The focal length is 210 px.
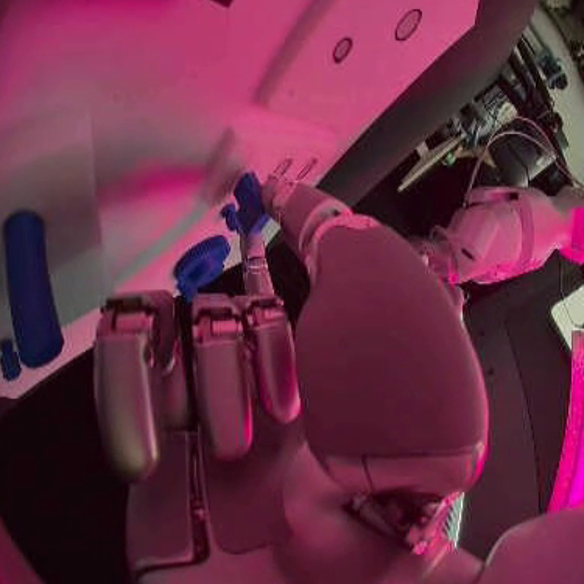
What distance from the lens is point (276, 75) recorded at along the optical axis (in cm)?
7.5

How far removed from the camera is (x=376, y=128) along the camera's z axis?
19.6 cm

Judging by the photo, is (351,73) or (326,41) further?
(351,73)

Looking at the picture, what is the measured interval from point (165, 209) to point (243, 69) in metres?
0.08

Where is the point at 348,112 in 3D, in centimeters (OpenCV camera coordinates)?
(4.3, -11.1, 13.5)

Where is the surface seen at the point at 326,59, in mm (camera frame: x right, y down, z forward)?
(16, -92, 78)

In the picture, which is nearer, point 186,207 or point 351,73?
point 351,73

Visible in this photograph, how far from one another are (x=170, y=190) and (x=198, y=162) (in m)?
0.02

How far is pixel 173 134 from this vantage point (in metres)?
0.07

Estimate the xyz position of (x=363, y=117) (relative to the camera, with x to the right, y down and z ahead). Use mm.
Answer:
(64, -126, 156)

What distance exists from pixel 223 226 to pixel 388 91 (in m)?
0.18

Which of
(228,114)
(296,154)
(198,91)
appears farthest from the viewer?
(296,154)

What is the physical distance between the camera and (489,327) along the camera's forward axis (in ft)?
5.65

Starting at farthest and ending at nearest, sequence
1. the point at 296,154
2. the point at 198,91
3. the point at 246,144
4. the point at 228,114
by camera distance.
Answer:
the point at 296,154
the point at 246,144
the point at 228,114
the point at 198,91

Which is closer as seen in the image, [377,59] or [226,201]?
[377,59]

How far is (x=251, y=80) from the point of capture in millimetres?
72

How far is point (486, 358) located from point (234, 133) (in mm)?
2681

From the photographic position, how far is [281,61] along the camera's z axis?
0.228 ft

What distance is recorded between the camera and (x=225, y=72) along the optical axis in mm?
62

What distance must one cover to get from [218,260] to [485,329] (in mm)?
2796

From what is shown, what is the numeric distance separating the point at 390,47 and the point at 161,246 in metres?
0.19

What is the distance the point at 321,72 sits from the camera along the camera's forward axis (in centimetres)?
8.4

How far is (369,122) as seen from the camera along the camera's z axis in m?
0.17
